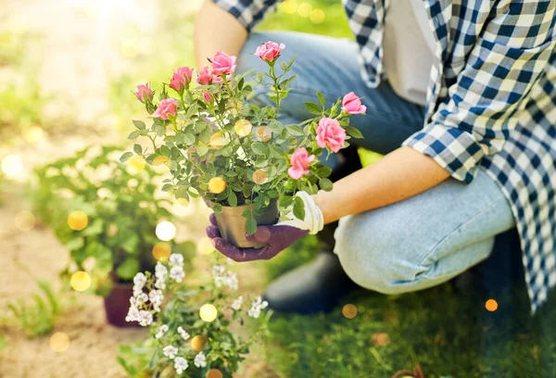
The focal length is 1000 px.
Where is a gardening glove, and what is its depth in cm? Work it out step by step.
Position in the image: (271, 233)
Edges: (219, 251), (322, 217)
Size in pixels = sqrt((322 - 219)^2 + (251 - 217)^2) = 108 px
Physical size: about 17.4 cm
Depth = focal length * physical size / size in pixels = 1000 * 17.4 / 108 = 161.1 cm
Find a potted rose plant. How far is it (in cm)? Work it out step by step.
Position in the image: (242, 142)
Edges: (134, 121), (360, 136)
Size in pixels = sqrt((360 - 134)^2 + (136 - 121)^2) = 226 px
Physical size: about 33.2 cm
Depth = focal length * physical size / size in pixels = 1000 * 33.2 / 226 = 146.9 cm
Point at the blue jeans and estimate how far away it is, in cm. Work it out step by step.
Position in the image: (410, 221)
Edges: (288, 32), (457, 273)
Size in pixels = sqrt((457 - 288)^2 + (273 - 32)^2) = 294 px
Physical size: about 52.3 cm
Depth = focal length * physical size / size in pixels = 1000 * 52.3 / 294 = 177.9 cm
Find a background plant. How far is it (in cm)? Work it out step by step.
Position in the image: (103, 213)
Edges: (60, 159), (145, 267)
Size in pixels = sqrt((145 - 60)^2 + (267 - 159)^2) = 137 px
Physical size: about 27.1 cm
Depth = focal length * physical size / size in pixels = 1000 * 27.1 / 137 = 197.8 cm
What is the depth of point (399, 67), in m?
1.833
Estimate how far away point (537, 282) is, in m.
1.853
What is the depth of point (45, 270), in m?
2.188
